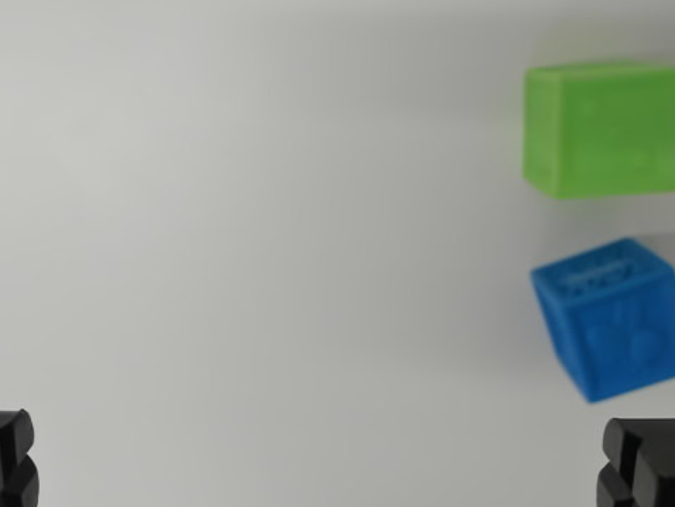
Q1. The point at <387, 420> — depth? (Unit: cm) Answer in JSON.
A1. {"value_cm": 40.5}

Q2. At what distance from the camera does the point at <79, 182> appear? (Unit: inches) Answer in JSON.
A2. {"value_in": 14.6}

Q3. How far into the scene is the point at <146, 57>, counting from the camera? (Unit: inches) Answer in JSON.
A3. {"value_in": 14.0}

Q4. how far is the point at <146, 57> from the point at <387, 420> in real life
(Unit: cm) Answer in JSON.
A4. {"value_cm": 23.3}

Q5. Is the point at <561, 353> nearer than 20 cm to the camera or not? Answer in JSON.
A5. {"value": false}

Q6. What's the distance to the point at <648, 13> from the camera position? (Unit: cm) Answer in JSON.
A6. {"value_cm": 34.7}

